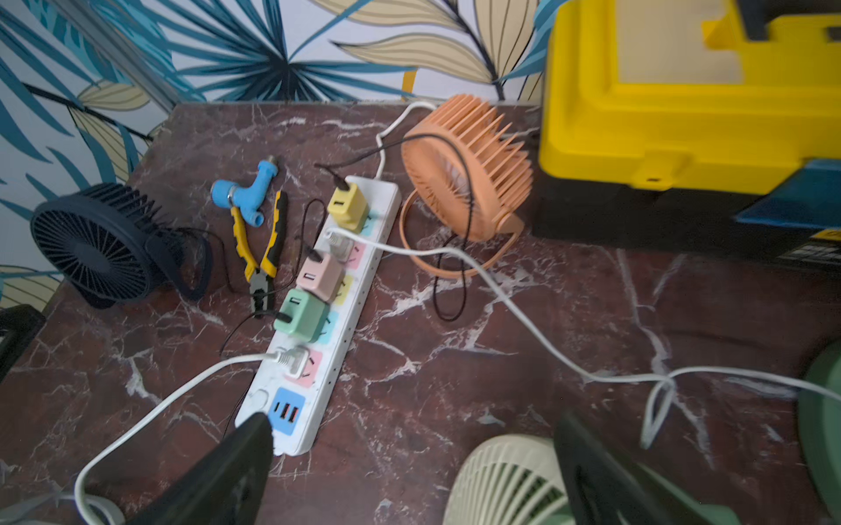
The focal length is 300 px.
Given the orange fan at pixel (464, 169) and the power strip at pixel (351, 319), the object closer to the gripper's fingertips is the orange fan.
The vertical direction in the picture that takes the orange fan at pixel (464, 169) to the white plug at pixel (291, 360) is down.
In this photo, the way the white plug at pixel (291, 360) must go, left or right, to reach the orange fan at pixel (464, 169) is right.
